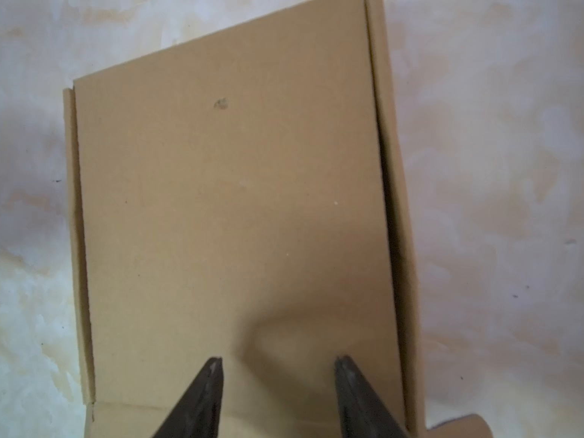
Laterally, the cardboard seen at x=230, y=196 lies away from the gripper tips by 2 cm to the left.
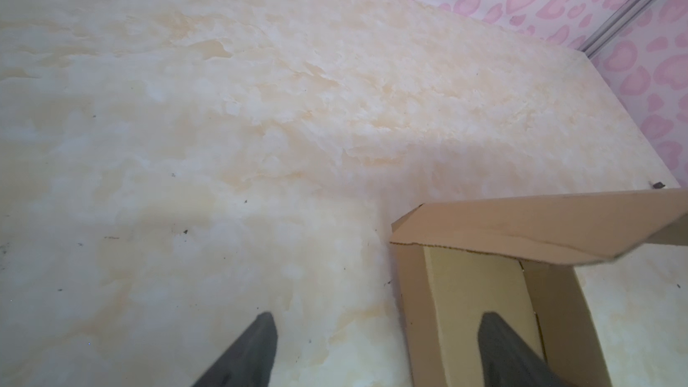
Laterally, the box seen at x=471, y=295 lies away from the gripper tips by 9 cm to the right.
